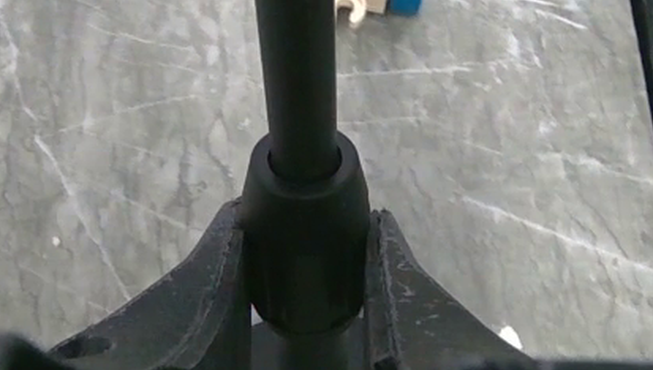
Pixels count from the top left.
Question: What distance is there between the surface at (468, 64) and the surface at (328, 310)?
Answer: about 19.3 cm

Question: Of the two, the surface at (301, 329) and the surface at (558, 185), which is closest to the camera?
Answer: the surface at (301, 329)

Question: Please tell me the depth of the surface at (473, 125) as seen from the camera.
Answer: about 29.2 cm

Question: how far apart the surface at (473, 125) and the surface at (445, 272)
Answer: about 6.5 cm

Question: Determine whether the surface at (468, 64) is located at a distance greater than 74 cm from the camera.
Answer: no

